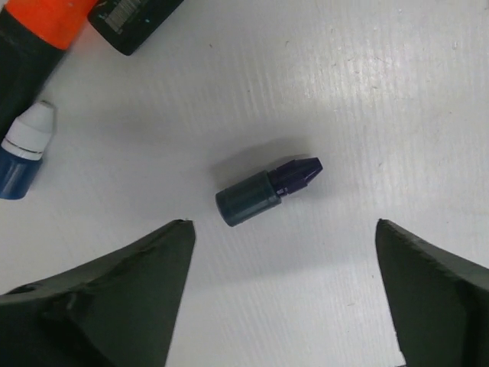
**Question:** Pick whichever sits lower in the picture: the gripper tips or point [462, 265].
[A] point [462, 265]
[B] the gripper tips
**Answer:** [A] point [462, 265]

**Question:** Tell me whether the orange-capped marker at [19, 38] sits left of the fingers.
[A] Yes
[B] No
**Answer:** [A] Yes

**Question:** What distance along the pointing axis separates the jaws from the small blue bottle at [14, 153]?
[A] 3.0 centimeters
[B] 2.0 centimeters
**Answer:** [A] 3.0 centimeters

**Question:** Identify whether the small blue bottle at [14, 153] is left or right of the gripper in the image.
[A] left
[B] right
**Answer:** [A] left

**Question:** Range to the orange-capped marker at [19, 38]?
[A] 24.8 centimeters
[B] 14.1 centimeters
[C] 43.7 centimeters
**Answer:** [B] 14.1 centimeters

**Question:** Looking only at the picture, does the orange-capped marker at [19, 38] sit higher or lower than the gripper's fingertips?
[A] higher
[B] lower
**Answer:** [A] higher

